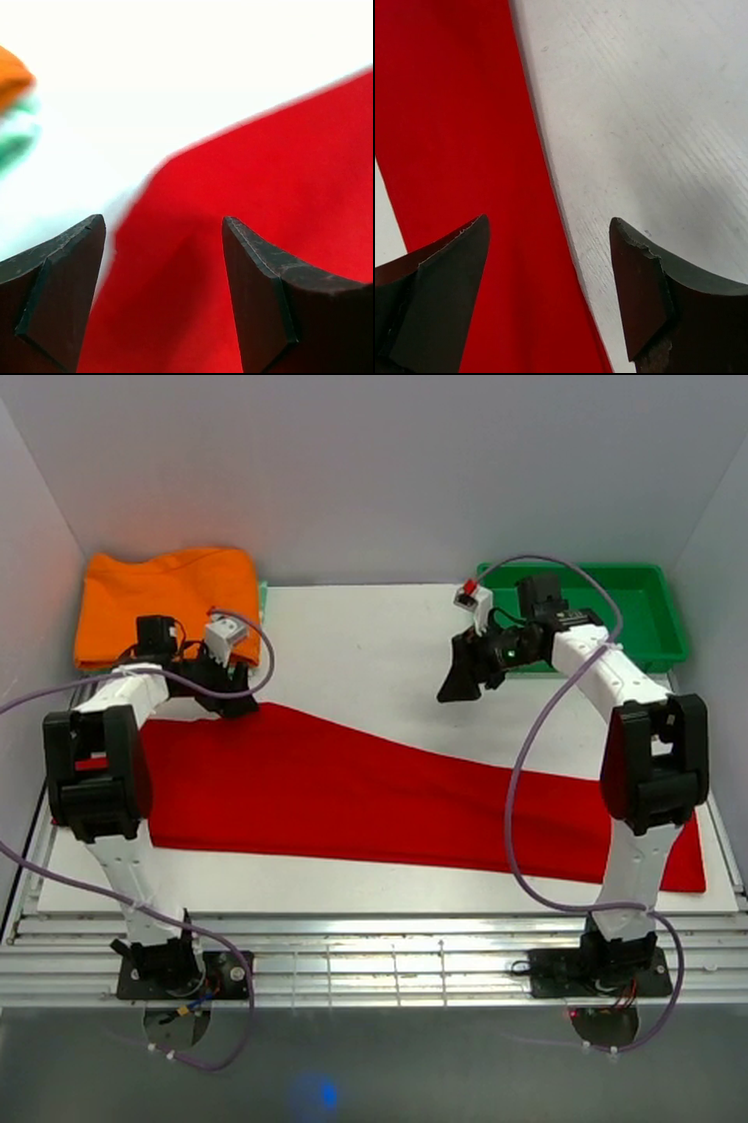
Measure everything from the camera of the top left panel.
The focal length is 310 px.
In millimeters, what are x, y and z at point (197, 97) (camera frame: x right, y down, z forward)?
(7, -61, 209)

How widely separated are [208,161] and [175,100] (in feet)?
0.153

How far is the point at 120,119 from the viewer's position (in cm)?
19.7

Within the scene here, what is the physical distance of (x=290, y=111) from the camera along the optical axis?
0.219 metres

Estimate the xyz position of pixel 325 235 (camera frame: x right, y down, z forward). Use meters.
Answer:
(0.093, 0.033, 0.208)

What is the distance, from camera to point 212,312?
0.195 metres

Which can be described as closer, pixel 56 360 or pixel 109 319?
pixel 56 360

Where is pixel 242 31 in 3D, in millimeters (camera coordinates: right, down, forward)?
(40, -109, 216)

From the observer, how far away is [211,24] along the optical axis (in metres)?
0.211

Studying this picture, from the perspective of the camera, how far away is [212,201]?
0.652 ft

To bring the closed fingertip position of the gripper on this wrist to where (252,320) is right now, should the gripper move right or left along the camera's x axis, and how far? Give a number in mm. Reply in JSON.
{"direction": "right", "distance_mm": 32}

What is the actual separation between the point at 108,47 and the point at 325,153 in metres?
0.163

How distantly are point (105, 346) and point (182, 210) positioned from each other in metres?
0.097

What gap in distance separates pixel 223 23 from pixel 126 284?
18.8 centimetres

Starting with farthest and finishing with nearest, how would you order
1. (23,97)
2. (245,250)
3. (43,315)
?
(23,97)
(245,250)
(43,315)

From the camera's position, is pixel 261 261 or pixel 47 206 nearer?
pixel 261 261

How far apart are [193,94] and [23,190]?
4.97 inches

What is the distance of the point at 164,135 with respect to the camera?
204 mm

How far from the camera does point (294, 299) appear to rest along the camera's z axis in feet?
0.202

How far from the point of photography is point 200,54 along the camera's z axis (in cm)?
21.0

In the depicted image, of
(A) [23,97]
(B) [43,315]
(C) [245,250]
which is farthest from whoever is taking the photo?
(A) [23,97]

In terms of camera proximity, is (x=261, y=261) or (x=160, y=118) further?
(x=160, y=118)

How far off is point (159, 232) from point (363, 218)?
0.142 meters

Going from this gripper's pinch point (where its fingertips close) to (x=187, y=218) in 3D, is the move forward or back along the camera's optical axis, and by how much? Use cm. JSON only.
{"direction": "forward", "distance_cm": 4.6}

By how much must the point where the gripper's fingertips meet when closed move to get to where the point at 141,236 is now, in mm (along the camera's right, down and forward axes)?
(-17, 14, 44)

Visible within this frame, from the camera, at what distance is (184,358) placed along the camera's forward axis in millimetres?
191

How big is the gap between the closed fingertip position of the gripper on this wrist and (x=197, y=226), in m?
0.051
